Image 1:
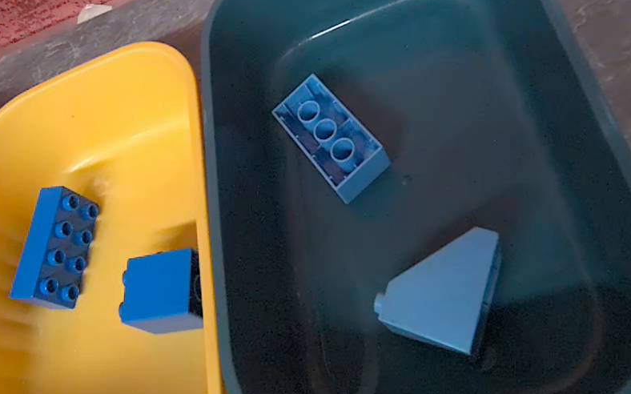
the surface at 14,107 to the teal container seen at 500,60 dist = 28cm
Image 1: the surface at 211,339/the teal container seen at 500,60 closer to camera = the surface at 211,339
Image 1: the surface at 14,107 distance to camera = 32cm
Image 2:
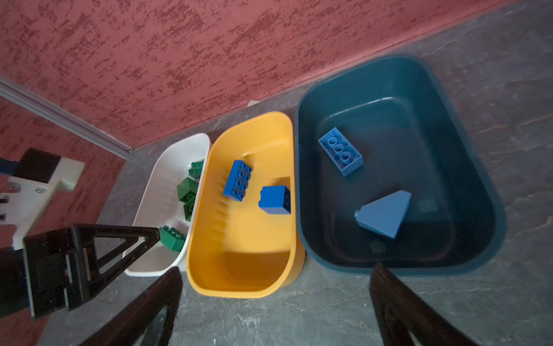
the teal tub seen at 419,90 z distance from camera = 24cm
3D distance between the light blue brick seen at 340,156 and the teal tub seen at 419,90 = 12cm
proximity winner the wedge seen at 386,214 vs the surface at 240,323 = the wedge seen at 386,214
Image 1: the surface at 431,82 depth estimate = 30cm
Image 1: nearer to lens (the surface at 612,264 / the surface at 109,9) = the surface at 612,264
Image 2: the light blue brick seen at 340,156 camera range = 27cm
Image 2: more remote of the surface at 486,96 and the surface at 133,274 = the surface at 133,274
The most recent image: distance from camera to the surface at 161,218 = 41cm
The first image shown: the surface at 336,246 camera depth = 28cm
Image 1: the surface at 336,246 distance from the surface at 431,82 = 10cm
